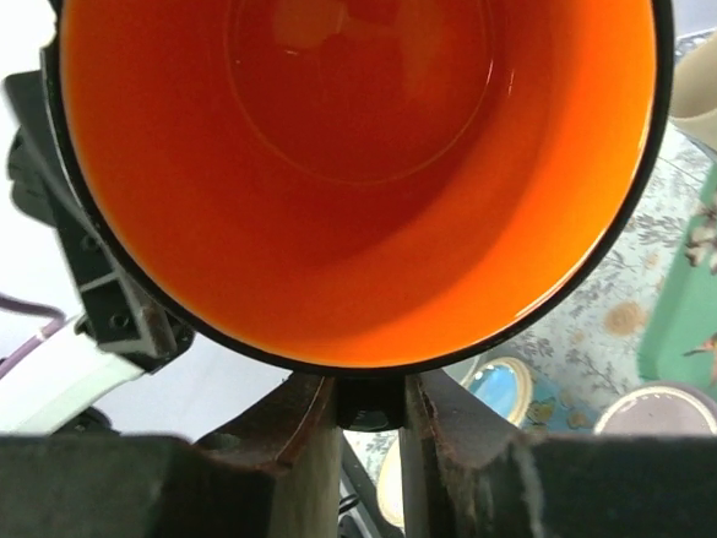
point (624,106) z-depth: 8.9 centimetres
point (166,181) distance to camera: 10.5 centimetres
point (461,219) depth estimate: 12.3 centimetres
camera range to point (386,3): 13.2 centimetres
